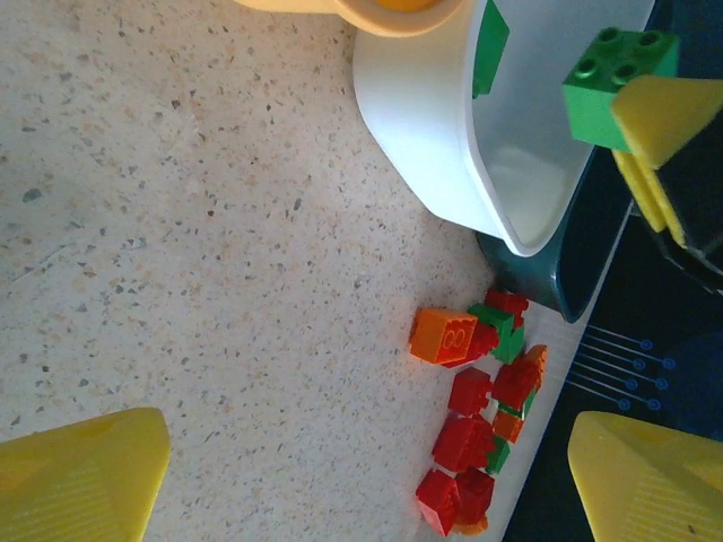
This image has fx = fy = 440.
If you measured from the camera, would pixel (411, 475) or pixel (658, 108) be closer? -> pixel (658, 108)
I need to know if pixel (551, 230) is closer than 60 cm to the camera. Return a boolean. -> true
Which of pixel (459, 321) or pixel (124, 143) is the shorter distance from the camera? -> pixel (124, 143)
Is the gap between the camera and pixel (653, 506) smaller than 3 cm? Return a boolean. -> false
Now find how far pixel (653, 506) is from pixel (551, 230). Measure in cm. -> ~20.6 cm
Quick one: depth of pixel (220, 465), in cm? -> ~19.6 cm
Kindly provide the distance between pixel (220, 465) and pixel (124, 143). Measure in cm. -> ~14.2 cm
